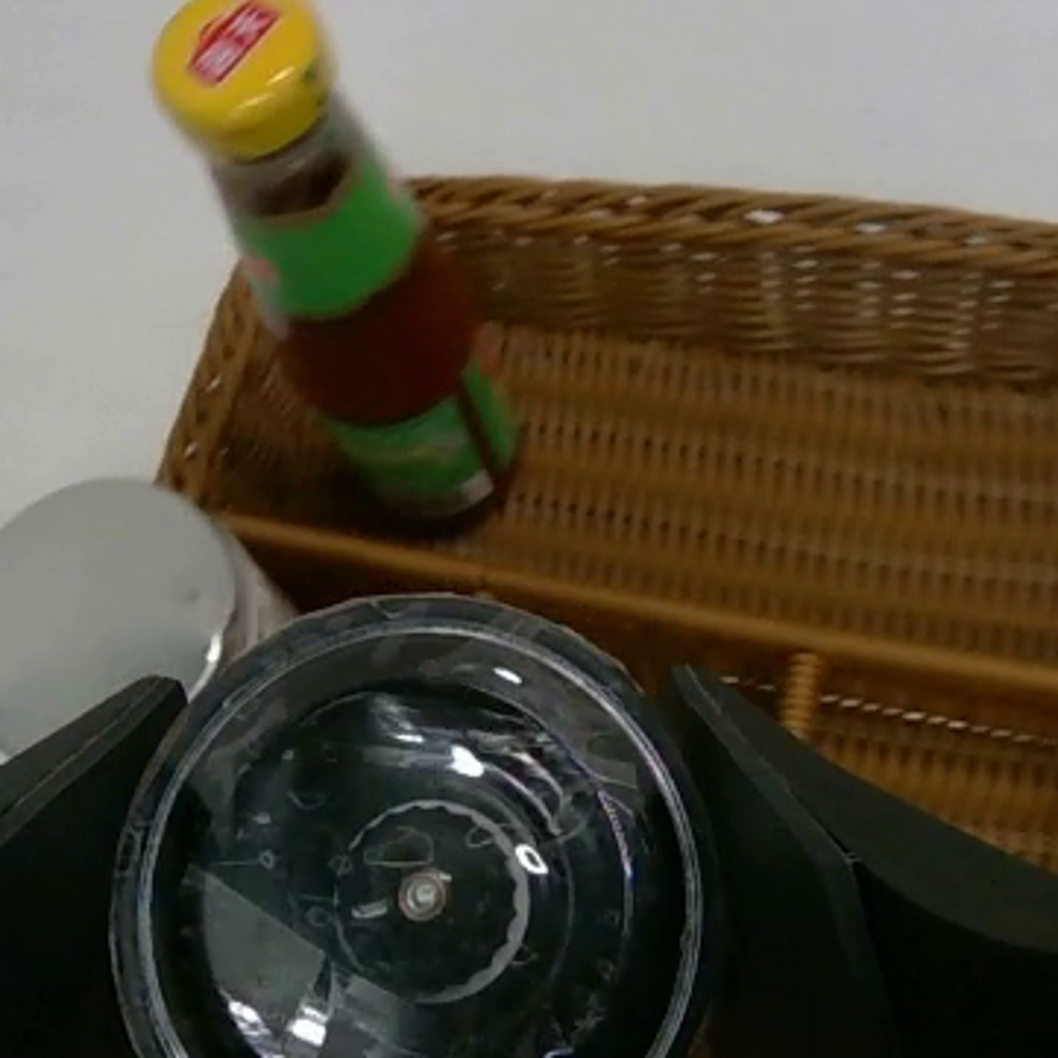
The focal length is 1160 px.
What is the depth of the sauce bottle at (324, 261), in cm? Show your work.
Physical span ~ 4.1 cm
Opposite edges: (255, 296), (420, 214)
Apparent span = sqrt((420 - 255)**2 + (296 - 214)**2) = 184 px
Depth = focal length * physical span / apparent span = 1160 * 4.1 / 184 = 25.8 cm
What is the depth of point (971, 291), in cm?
32.4
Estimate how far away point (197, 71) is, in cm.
20.7
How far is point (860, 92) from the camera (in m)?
0.414
